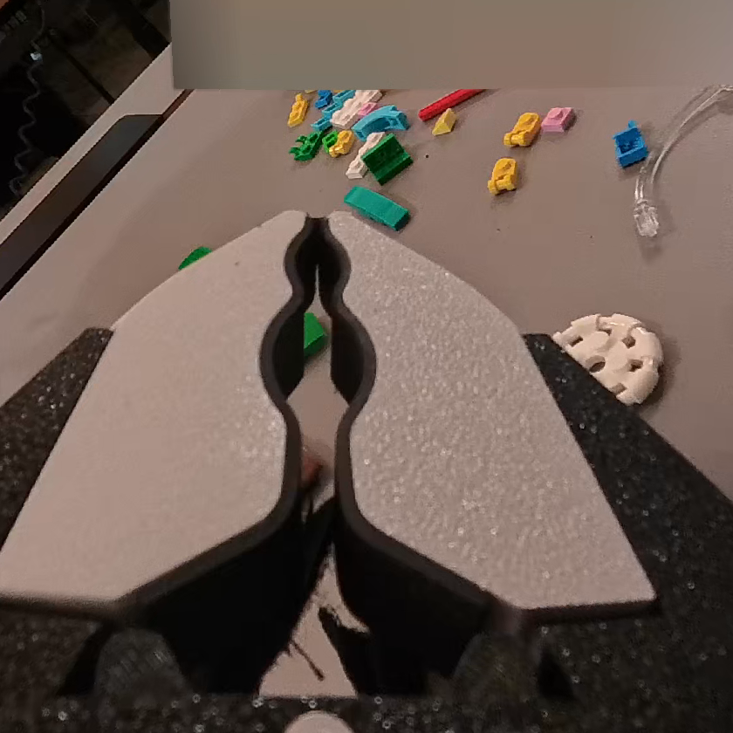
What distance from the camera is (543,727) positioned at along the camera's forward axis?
57 millimetres

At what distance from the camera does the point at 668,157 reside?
19.8 centimetres

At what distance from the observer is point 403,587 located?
73 mm

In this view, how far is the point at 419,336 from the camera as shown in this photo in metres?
0.10

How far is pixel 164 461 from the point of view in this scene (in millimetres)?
77

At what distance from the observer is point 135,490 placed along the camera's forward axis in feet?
0.24
